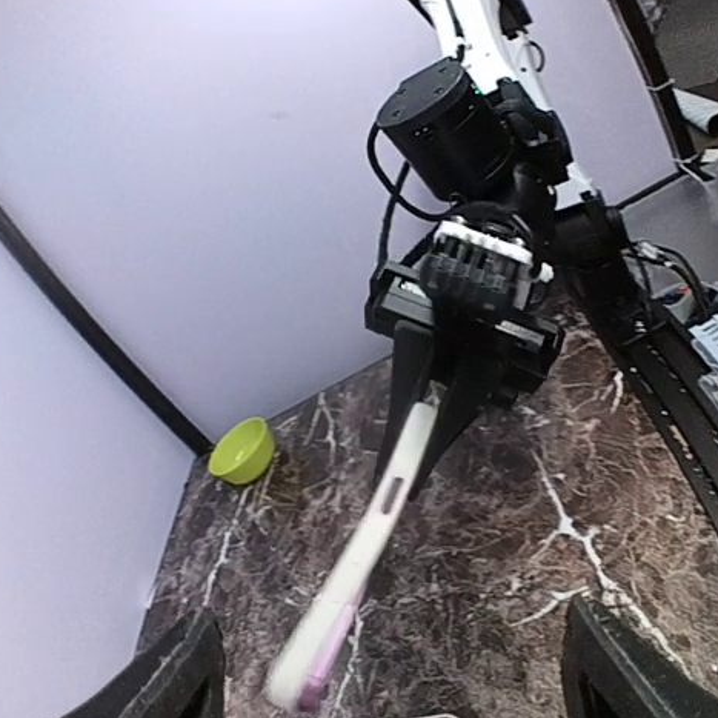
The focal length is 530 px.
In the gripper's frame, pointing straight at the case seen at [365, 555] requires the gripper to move down.
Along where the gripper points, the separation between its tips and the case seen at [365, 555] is 8.6 centimeters.
